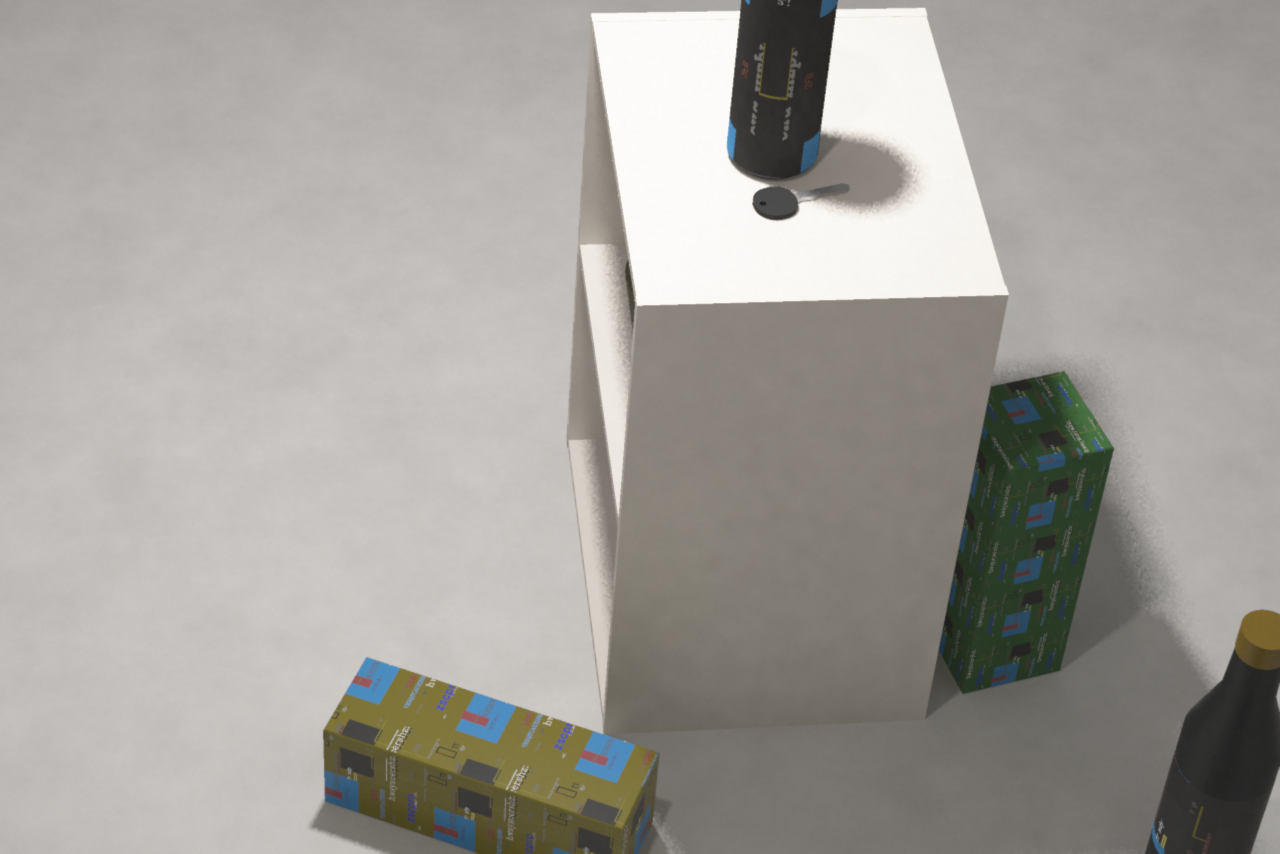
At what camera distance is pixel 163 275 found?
2.14m

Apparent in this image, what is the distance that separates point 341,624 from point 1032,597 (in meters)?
0.45

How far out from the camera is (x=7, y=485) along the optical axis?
1977mm

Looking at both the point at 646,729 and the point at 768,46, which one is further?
the point at 646,729

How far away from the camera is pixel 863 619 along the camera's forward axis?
1.80 meters

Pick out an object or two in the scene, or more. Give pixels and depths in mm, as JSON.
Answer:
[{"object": "key", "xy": [787, 201], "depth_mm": 1662}]

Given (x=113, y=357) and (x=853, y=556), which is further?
(x=113, y=357)

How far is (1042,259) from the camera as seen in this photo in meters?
2.21

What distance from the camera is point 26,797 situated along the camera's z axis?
5.876ft

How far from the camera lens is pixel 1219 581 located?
77.94 inches

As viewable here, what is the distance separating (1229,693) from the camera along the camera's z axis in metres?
1.66

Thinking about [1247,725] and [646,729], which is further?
[646,729]

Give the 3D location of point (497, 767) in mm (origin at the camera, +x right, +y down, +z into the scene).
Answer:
(-85, 202, 1740)

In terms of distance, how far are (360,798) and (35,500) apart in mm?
347

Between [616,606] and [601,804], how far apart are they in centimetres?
12.2

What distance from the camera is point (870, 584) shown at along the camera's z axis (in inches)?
70.05

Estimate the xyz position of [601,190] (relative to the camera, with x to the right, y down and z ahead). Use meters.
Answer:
(-0.025, -0.151, 1.873)

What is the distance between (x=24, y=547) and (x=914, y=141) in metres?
0.66
